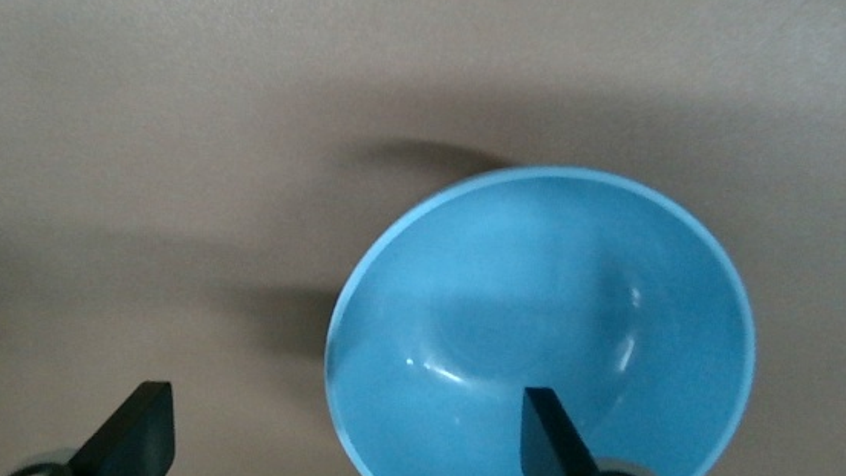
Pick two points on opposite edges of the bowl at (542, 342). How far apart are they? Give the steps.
Physical size: about 13.5 cm
Opposite edges: (329, 407), (745, 290)
Size in pixels = sqrt((745 - 329)^2 + (407 - 290)^2) = 432 px
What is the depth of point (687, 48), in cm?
21.5
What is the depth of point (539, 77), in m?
0.219
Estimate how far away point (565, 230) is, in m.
0.222
